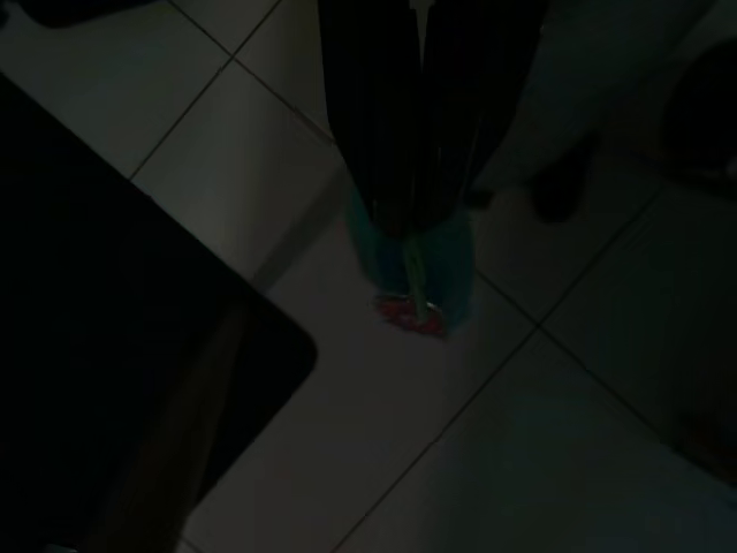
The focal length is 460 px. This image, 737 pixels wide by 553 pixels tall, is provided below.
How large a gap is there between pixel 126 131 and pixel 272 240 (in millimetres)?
269

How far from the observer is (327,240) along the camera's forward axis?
0.68 meters

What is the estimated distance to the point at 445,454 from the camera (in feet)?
2.33

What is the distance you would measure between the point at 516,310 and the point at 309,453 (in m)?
0.39

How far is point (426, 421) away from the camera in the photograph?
0.71m

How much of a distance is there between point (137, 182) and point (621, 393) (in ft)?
2.59

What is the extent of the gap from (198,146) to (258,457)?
0.49 m

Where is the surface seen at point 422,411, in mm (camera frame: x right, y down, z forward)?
(84, 195, 705)

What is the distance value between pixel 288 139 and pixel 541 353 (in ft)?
1.60

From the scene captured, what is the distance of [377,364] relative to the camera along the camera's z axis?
0.70 metres

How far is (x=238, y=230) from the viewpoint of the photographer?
0.68m

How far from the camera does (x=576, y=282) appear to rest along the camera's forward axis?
0.66m

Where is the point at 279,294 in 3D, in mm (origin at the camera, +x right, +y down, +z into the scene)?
(-134, 14, 693)

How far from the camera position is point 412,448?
28.10 inches

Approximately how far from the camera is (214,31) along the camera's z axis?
0.66m

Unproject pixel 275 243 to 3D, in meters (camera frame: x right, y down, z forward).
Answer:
(-0.138, -0.062, 0.685)

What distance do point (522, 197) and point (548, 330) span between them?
198 mm

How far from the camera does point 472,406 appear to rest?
69.6 centimetres
